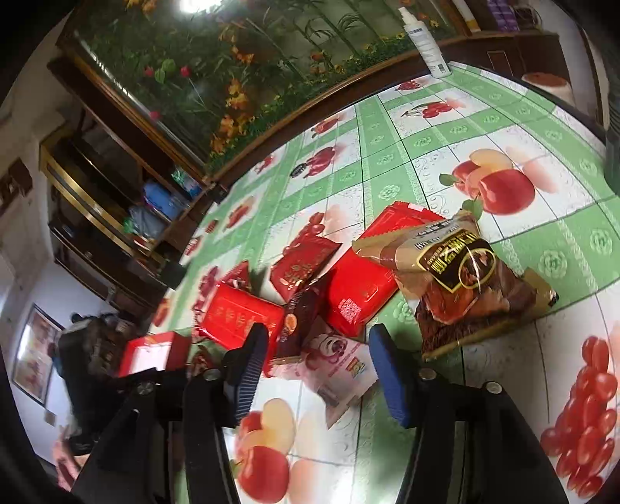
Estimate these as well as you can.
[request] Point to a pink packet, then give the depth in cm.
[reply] x=341, y=365, 12cm
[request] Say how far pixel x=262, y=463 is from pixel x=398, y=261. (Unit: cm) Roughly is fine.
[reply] 17cm
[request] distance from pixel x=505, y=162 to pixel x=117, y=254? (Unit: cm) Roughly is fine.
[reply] 440cm
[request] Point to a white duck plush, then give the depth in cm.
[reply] No white duck plush in view
